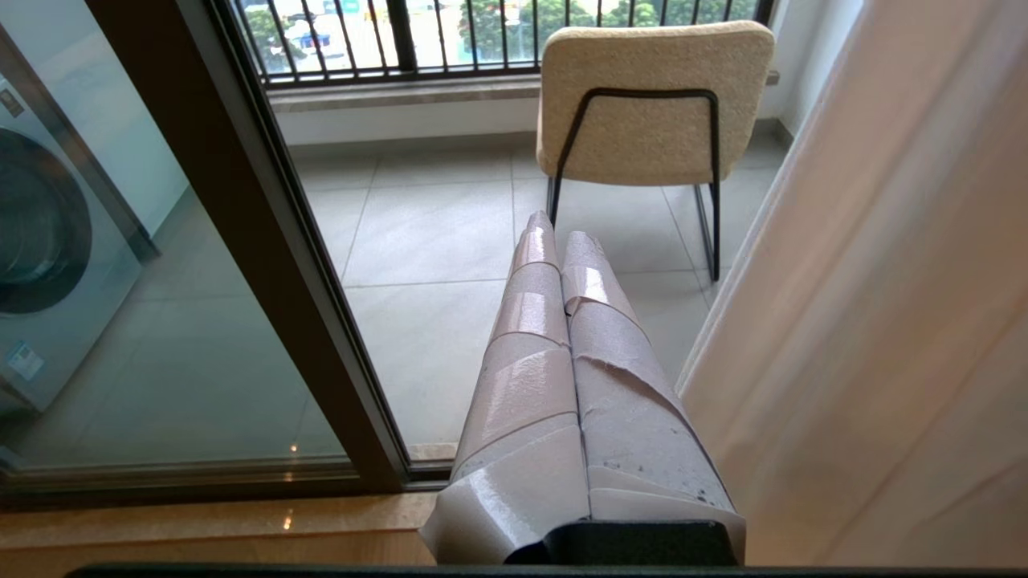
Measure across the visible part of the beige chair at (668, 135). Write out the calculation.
Actual size ≈ 54.9 cm
Edges: (540, 104), (742, 153)
Size in pixels = sqrt((742 - 540)^2 + (153 - 104)^2) = 208 px
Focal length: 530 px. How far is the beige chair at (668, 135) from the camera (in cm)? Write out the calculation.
Depth = focal length * actual size / size in pixels = 530 * 54.9 / 208 = 139.9 cm
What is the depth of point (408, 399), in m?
1.431
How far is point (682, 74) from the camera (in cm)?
121.0
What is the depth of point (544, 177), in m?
2.145
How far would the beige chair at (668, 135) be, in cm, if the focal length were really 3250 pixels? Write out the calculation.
Depth = focal length * actual size / size in pixels = 3250 * 54.9 / 208 = 857.8 cm
